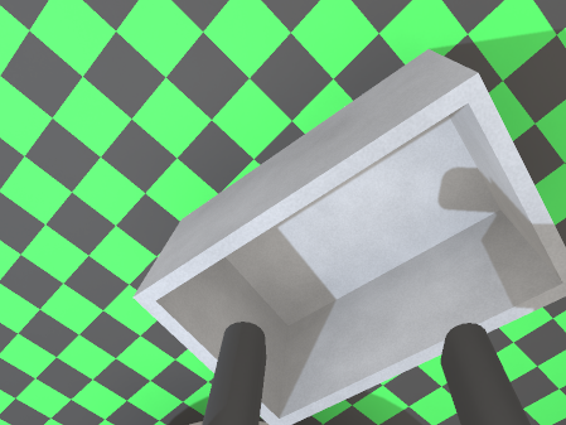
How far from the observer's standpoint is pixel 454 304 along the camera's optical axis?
0.149 metres

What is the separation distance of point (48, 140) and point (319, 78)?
0.108 metres

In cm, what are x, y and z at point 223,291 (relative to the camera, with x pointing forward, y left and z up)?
(17.7, 2.3, -3.2)

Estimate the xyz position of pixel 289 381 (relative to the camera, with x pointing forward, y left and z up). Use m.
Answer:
(0.174, -0.003, -0.067)

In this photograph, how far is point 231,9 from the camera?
15.5cm

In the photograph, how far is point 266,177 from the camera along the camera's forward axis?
0.155 metres

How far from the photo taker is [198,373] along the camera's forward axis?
0.752 feet

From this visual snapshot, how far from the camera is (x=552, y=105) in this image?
159 mm

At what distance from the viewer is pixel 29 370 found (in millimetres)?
236

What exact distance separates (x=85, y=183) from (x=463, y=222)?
0.155 metres

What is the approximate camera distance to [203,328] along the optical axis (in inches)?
6.04

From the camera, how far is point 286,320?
0.207 meters
